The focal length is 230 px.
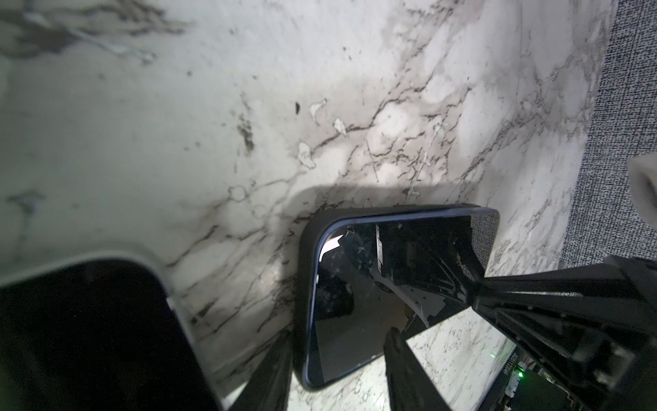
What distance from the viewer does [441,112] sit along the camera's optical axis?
0.13 m

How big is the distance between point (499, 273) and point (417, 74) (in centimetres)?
23.0

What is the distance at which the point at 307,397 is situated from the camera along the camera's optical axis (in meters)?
0.11

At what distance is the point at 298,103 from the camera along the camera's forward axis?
0.08 meters

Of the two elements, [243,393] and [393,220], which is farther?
[393,220]

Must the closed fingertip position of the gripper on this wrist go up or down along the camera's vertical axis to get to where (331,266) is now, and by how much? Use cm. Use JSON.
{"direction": "up", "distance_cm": 3.1}

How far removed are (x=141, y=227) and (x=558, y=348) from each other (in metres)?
0.22

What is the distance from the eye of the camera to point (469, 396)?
0.28 metres

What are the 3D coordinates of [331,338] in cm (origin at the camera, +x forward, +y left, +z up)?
(9.5, 0.2, -5.0)

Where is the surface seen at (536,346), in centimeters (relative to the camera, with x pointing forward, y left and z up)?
(14.9, -12.9, -8.2)

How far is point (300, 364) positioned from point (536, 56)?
0.892 ft

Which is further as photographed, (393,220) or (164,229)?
(393,220)

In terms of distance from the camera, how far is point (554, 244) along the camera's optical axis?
39.8 centimetres

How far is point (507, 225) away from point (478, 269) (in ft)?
0.34

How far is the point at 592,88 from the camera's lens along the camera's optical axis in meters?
0.33

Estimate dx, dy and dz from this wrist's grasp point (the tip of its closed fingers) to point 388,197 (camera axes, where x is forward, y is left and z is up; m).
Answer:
(0.023, -0.027, 0.057)

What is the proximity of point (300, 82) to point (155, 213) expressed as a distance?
58 mm

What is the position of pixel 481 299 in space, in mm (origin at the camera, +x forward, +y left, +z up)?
(163, -103, -59)

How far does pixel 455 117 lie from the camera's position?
0.14 metres

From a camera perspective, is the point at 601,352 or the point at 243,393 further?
the point at 601,352

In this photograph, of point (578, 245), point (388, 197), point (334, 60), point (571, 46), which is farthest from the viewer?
point (578, 245)

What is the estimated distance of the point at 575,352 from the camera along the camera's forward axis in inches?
5.40

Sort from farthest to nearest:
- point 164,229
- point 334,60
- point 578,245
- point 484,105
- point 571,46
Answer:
point 578,245 > point 571,46 > point 484,105 > point 334,60 > point 164,229

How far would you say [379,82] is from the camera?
99mm

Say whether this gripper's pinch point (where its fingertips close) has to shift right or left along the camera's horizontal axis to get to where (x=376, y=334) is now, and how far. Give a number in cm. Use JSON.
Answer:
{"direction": "right", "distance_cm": 2.0}

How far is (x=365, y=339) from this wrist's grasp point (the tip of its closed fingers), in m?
0.02

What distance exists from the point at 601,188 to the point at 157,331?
0.67 m
